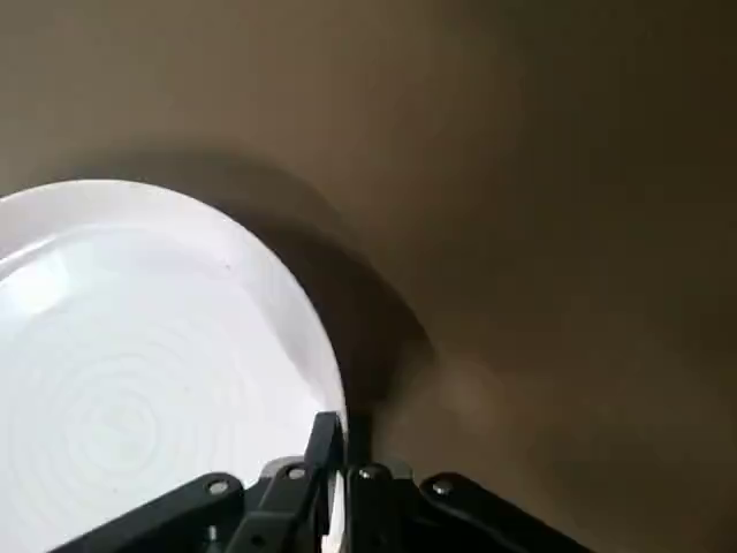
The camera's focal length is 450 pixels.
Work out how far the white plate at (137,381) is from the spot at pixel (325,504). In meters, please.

Roughly 0.107 m in a straight line.

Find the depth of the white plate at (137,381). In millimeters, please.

About 182 mm.

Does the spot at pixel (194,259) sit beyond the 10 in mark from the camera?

no

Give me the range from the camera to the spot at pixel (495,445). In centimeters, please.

Maybe 17.5 cm.

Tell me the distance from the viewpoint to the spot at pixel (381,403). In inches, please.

About 6.9 in.

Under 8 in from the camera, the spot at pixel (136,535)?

yes

